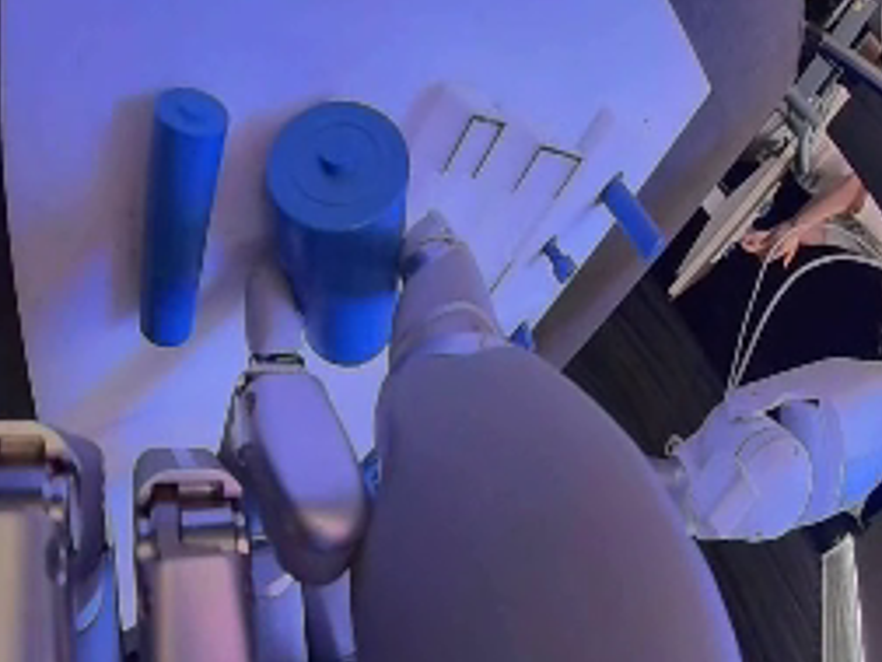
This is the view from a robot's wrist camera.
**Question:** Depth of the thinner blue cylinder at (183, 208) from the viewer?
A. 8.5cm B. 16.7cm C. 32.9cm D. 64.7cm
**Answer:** A. 8.5cm

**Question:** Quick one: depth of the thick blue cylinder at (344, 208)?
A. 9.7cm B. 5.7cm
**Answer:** A. 9.7cm

